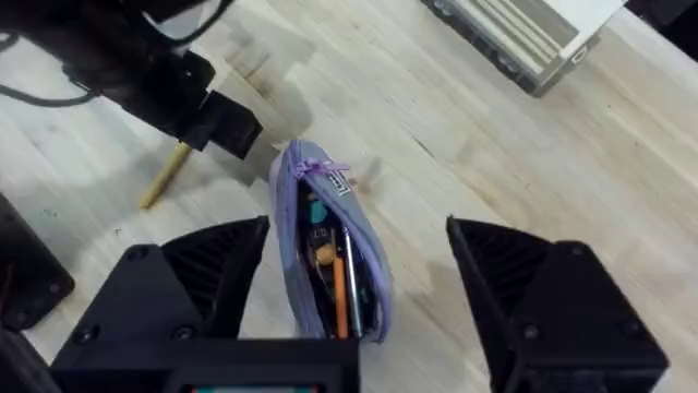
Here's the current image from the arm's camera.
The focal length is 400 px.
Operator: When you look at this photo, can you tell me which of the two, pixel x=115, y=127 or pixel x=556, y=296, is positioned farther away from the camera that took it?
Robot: Pixel x=115, y=127 is deeper.
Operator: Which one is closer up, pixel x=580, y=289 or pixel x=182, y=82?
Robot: Pixel x=580, y=289 sits closer.
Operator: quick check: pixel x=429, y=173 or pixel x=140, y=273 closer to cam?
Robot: Pixel x=140, y=273 is closer to the camera.
